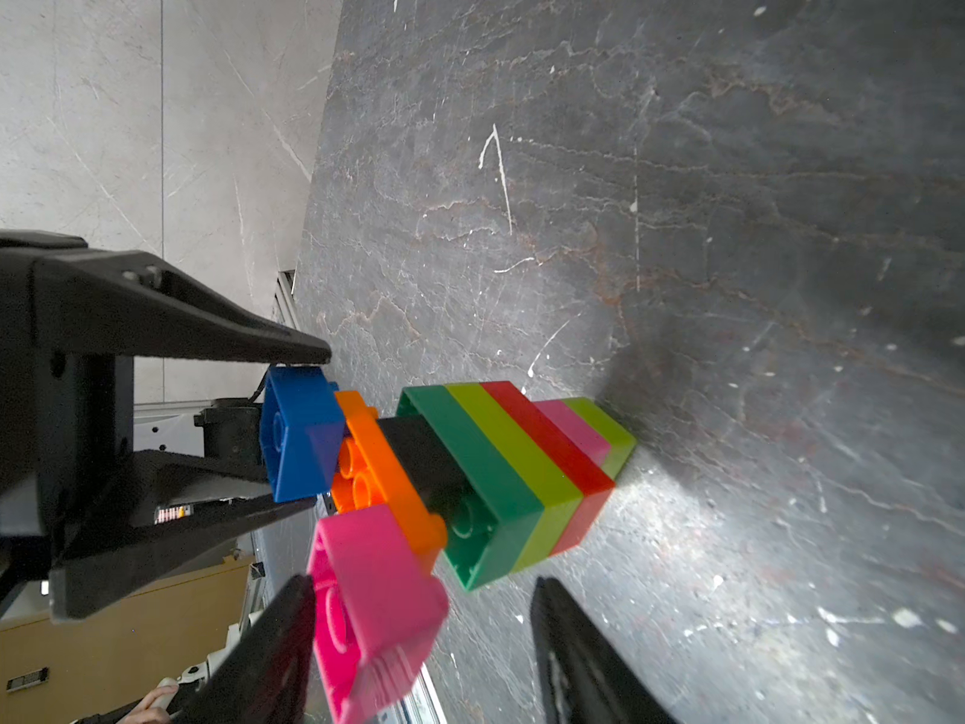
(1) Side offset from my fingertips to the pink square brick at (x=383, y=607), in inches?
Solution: 0.4 inches left
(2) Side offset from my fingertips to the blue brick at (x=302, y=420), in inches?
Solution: 1.6 inches left
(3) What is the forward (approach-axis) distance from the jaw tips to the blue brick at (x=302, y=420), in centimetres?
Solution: approx. 4.6 centimetres
